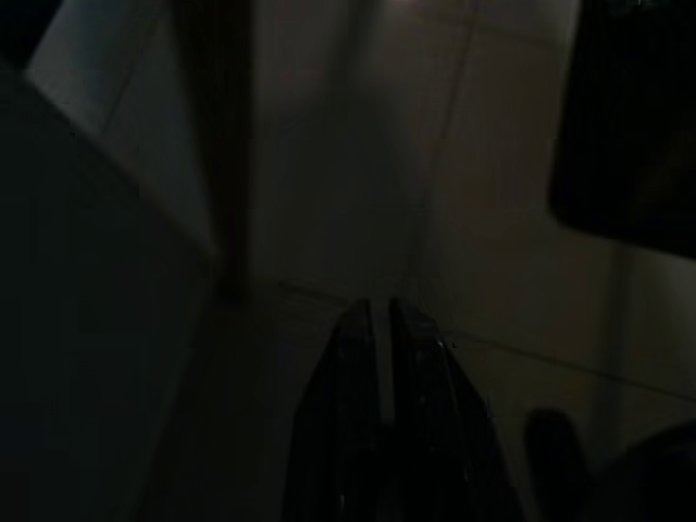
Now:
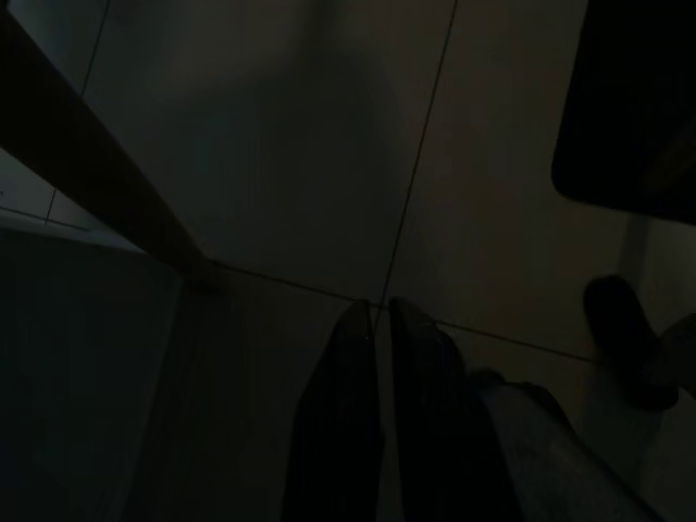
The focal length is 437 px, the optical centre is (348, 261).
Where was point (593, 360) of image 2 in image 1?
[597, 371]
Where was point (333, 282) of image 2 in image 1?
[355, 290]
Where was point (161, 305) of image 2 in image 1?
[194, 293]
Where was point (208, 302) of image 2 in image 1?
[228, 305]
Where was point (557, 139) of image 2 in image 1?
[553, 174]
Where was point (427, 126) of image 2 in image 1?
[442, 155]
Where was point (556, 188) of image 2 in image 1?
[555, 215]
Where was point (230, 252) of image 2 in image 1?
[253, 257]
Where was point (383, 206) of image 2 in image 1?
[403, 221]
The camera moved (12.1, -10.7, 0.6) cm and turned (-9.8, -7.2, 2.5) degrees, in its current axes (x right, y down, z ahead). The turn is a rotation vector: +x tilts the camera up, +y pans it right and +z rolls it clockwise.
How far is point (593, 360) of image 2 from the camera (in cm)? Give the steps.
Match in image 1: (597, 371)
Lens distortion: small
Corrected for the turn = (597, 371) rotated by (9.8, 7.2, -2.5) degrees = (671, 287)
Parallax in x = 671 - 593 = 78 px
Pixels from centre = 671 - 348 = 323 px
Depth = (focal length × move right - pixels from centre × move ahead) / parallax = (437 × 12.1 - 323 × 0.6) / 78 = (5287.7 - 193.8) / 78 = 5093.9 / 78 = 65.3 cm
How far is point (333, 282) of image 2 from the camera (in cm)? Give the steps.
Match in image 1: (355, 290)
Lens distortion: small
Corrected for the turn = (355, 290) rotated by (9.8, 7.2, -2.5) degrees = (410, 213)
Parallax in x = 410 - 333 = 77 px
Pixels from centre = 410 - 348 = 62 px
Depth = (focal length × move right - pixels from centre × move ahead) / parallax = (437 × 12.1 - 62 × 0.6) / 77 = (5287.7 - 37.2) / 77 = 5250.5 / 77 = 68.2 cm
